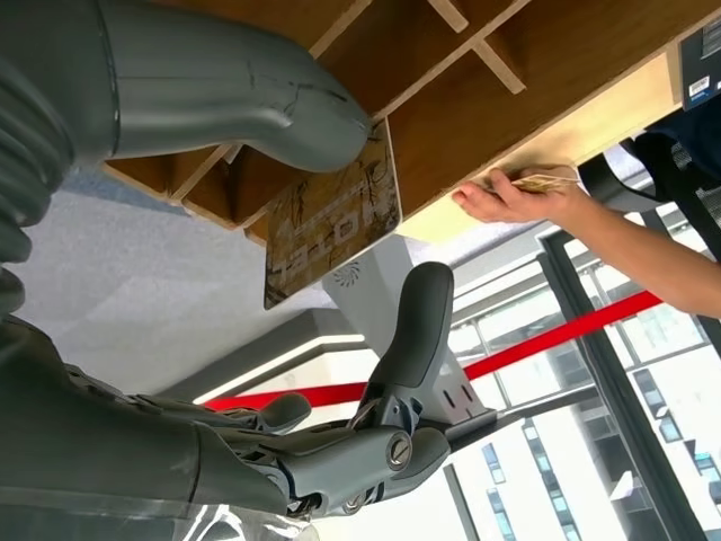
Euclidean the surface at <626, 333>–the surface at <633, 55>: 11.3 ft
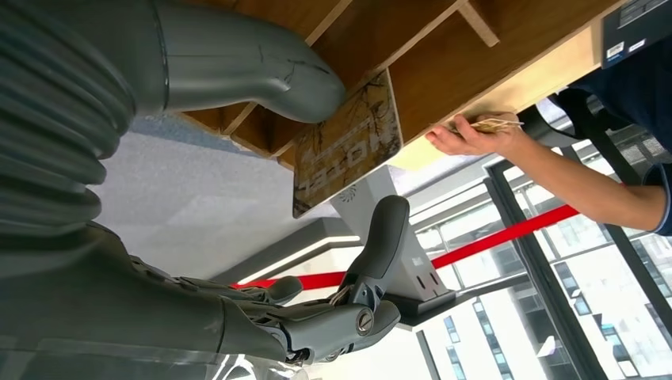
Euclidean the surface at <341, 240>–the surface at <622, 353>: 8.0 ft
